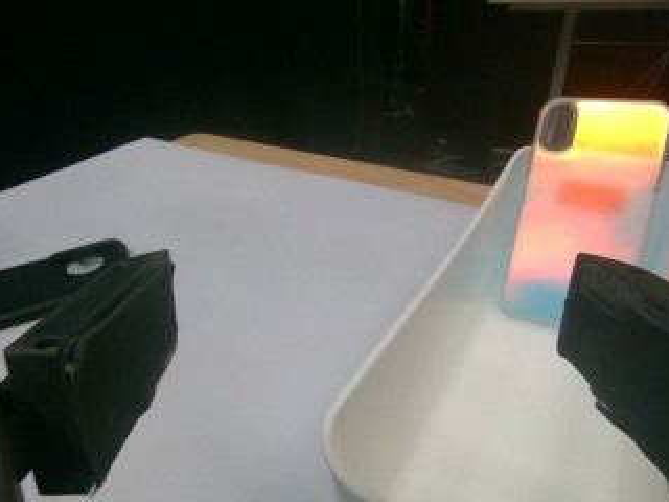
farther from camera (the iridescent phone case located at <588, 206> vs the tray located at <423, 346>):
The iridescent phone case
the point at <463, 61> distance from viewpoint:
182.0 cm
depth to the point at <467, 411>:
24.8 cm
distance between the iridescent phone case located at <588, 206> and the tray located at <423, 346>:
16.9 cm
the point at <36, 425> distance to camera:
6.2 cm
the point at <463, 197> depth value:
50.7 cm
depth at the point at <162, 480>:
22.2 cm
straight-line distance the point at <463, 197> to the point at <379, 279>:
20.4 cm
